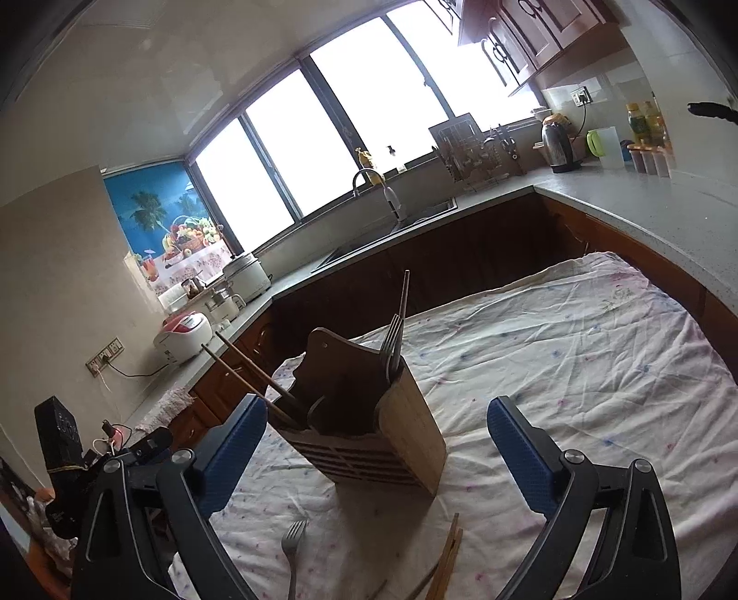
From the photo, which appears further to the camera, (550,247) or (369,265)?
(369,265)

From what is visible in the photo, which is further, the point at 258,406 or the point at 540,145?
the point at 540,145

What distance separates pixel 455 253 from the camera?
1.110 m

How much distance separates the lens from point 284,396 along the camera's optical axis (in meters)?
0.276

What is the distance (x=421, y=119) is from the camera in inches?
54.91

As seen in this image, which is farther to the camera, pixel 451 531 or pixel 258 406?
pixel 451 531

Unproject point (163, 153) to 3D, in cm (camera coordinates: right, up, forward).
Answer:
(-164.6, 126.1, 147.0)

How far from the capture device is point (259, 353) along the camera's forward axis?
49.52 inches

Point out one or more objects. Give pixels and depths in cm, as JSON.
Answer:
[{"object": "wooden utensil holder", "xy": [378, 429], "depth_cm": 18.7}, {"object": "fork", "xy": [293, 549], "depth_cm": 22.6}]

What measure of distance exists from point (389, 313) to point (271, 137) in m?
1.506

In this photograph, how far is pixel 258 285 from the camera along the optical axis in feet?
5.512

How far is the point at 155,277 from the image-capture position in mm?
1387

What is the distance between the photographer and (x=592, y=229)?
540mm

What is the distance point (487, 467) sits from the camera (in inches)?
9.13

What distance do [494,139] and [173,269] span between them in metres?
2.062

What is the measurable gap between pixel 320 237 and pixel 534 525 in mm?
1843

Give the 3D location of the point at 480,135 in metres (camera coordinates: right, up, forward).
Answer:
(0.538, 0.911, 1.153)

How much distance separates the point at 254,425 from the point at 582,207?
78.2 centimetres
